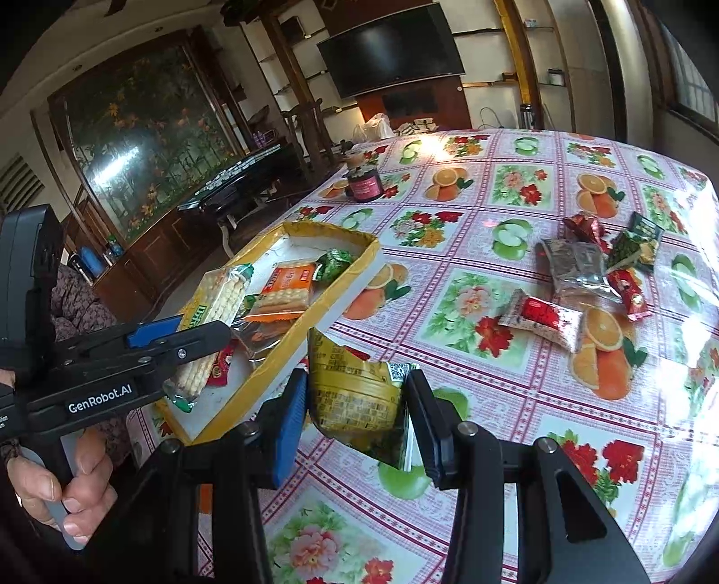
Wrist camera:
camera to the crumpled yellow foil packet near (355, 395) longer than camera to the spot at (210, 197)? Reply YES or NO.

NO.

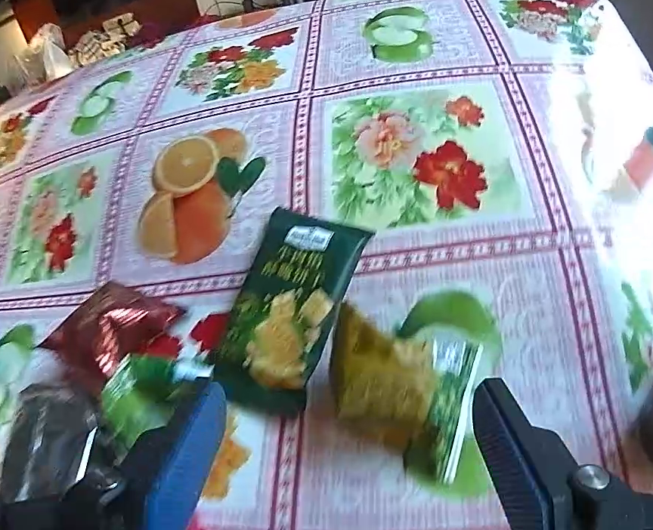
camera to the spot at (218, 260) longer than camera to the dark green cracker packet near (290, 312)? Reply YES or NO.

YES.

